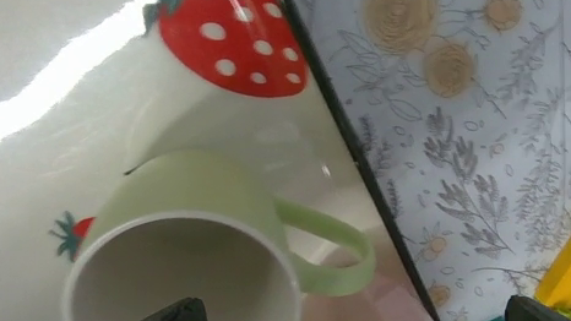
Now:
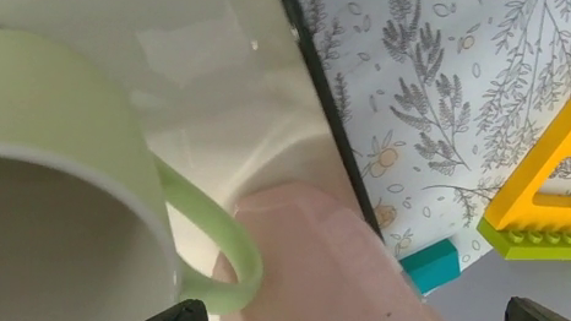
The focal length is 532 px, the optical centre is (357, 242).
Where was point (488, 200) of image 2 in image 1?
[537, 281]
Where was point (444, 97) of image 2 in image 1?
[482, 193]
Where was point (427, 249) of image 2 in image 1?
out of view
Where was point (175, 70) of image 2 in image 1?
[266, 182]
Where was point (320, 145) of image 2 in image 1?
[377, 234]
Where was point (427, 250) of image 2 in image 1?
out of view
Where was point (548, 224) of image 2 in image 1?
out of view
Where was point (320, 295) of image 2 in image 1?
out of view
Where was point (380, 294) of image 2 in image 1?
out of view
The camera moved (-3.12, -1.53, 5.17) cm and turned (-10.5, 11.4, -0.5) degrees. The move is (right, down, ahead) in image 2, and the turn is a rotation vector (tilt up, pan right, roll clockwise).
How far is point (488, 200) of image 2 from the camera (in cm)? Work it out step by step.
Same point in image 1: (537, 281)
Lens distortion: small
Without the rotation = (537, 281) rotated by (10.5, -11.4, 0.5) degrees = (425, 184)
Shift in x = 425 − 488 = -63 px
Pixels from centre = 425 − 357 = 68 px
Depth = (focal length × move right − pixels from centre × move ahead) ÷ shift = (532 × (-3.12) − 68 × 5.17) ÷ (-63) = (-1659.84 − 351.56) ÷ (-63) = -2011.4 ÷ (-63) = 31.9 cm
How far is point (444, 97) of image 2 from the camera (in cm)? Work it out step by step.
Same point in image 1: (482, 193)
Lens distortion: small
Without the rotation = (482, 193) rotated by (10.5, -11.4, 0.5) degrees = (377, 95)
Shift in x = 377 − 444 = -67 px
Pixels from centre = 377 − 357 = 20 px
Depth = (focal length × move right − pixels from centre × move ahead) ÷ shift = (532 × (-3.12) − 20 × 5.17) ÷ (-67) = (-1659.84 − 103.4) ÷ (-67) = -1763.24 ÷ (-67) = 26.3 cm
